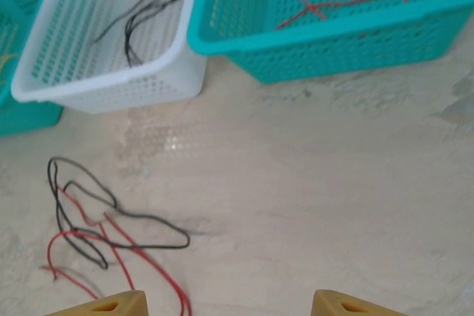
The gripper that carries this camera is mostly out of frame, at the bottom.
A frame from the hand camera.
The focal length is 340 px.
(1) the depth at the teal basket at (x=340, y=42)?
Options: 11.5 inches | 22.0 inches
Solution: 11.5 inches
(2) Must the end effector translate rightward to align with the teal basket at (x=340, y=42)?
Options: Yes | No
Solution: Yes
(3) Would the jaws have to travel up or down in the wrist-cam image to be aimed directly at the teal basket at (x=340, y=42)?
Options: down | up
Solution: up
